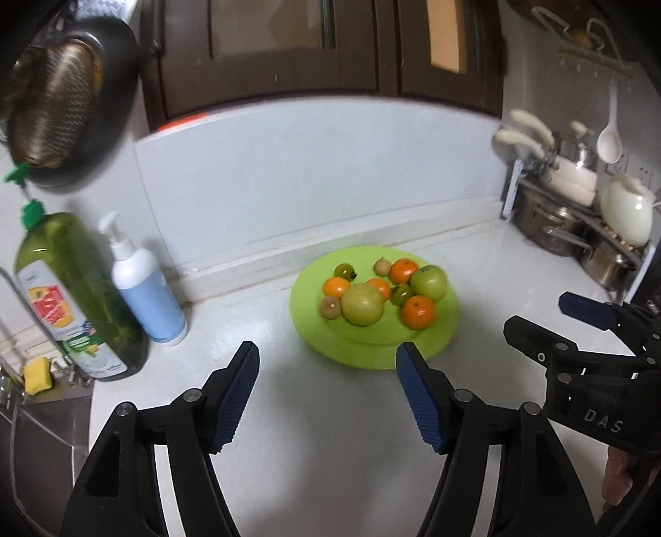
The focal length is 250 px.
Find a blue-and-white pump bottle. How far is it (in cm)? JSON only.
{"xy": [145, 285], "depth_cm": 22.3}
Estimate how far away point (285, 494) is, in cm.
15.9
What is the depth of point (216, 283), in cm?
34.9
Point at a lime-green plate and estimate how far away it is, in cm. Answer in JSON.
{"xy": [448, 326], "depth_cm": 27.3}
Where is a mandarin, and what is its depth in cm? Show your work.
Location: (418, 313)
Opposite edges: (405, 325), (431, 300)
Apparent span = sqrt((431 - 405)**2 + (325 - 300)**2) = 36 px
Actual span ~ 4.2 cm
Distance from the camera = focal length * actual span / apparent span = 250 * 4.2 / 36 = 29.2 cm
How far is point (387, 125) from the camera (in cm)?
31.6
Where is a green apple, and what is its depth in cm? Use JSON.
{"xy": [429, 282], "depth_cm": 29.3}
